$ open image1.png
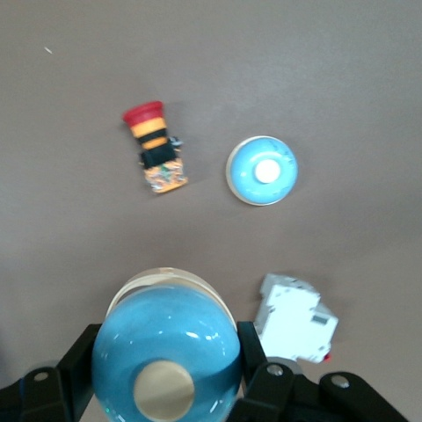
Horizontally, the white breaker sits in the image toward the right.
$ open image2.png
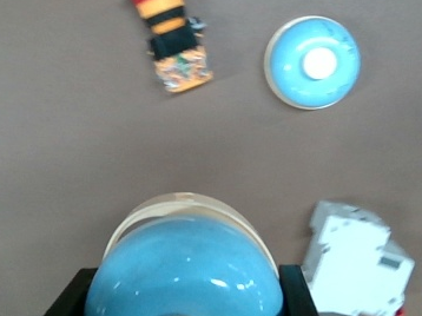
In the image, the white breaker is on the right.
